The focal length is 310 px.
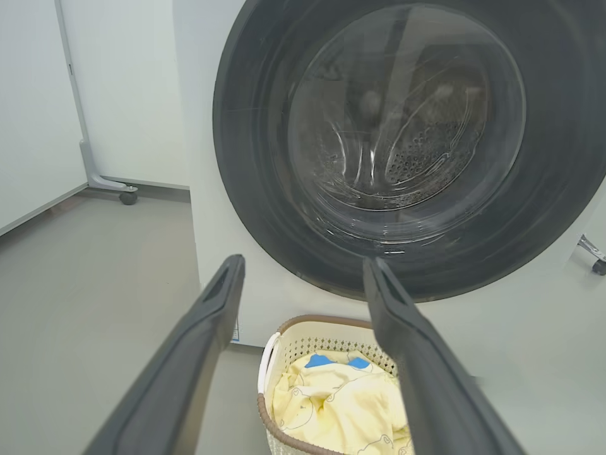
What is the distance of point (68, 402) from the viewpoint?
1.742 feet

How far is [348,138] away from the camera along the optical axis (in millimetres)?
479

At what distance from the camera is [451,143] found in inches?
18.36

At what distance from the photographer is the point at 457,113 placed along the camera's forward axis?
0.44 m

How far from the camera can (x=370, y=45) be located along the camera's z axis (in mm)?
394

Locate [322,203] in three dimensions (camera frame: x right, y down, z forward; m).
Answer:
(0.032, -0.039, 0.500)

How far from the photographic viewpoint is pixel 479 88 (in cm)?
41.0

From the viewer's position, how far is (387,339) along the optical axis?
8.2cm

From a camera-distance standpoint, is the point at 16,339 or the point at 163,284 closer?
the point at 16,339

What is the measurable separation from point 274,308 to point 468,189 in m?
0.39

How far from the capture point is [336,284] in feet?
1.63

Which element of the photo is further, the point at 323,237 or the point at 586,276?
the point at 586,276

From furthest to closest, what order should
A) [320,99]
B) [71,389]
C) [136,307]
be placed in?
[136,307] → [71,389] → [320,99]

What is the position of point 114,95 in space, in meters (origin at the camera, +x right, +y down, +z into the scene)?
(-0.682, -0.477, 1.116)

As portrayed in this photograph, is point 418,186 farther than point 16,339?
No

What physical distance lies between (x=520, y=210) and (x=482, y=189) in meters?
0.06

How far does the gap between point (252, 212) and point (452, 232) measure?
0.30 metres

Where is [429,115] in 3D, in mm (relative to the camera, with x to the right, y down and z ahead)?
(183, -162, 451)

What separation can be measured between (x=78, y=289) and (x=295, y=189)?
0.70 meters

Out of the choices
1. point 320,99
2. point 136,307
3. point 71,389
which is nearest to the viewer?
point 320,99

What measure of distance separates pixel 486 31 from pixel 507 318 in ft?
1.51

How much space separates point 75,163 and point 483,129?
4.326ft

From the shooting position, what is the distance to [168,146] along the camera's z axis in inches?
46.71
